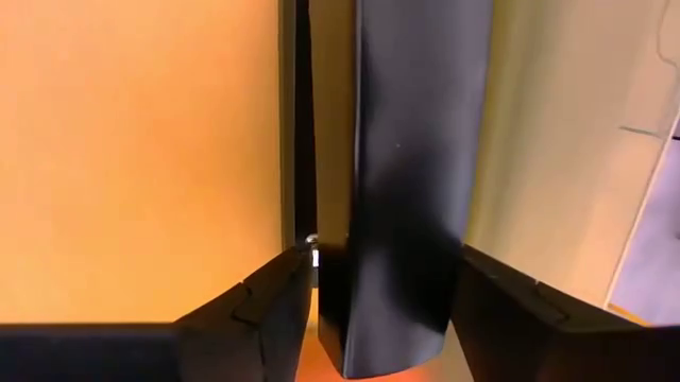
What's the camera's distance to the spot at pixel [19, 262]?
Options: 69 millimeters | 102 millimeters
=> 102 millimeters
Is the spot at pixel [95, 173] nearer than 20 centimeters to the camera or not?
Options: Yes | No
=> Yes
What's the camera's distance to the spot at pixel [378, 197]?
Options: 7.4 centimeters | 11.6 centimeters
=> 7.4 centimeters
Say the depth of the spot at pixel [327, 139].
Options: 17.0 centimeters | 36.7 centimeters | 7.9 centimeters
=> 7.9 centimeters
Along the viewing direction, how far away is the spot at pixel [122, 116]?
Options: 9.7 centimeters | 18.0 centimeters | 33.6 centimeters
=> 9.7 centimeters
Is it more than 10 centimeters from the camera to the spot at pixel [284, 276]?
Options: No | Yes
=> No
